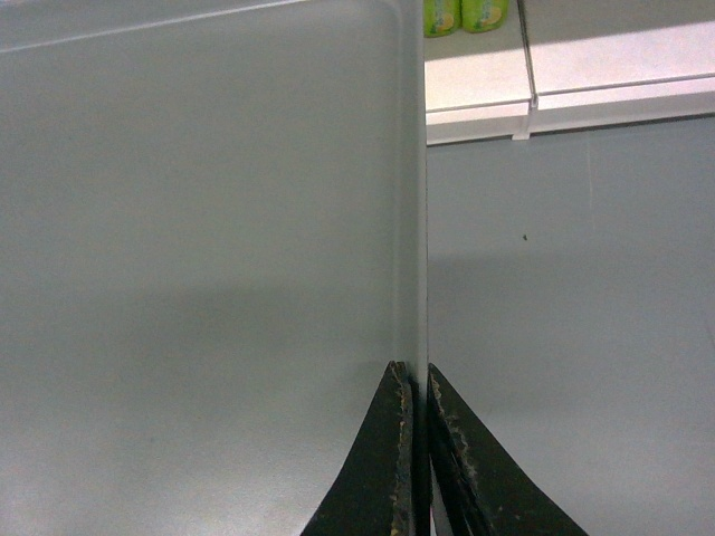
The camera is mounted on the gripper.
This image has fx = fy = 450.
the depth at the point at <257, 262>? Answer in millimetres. Approx. 129 mm.
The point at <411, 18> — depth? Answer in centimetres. Approx. 14 cm.
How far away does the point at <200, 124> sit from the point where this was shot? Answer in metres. Approx. 0.16 m.
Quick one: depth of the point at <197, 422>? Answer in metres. Approx. 0.11 m.
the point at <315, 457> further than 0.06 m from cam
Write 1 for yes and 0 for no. 1
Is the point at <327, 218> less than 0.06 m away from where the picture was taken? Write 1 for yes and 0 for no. 0
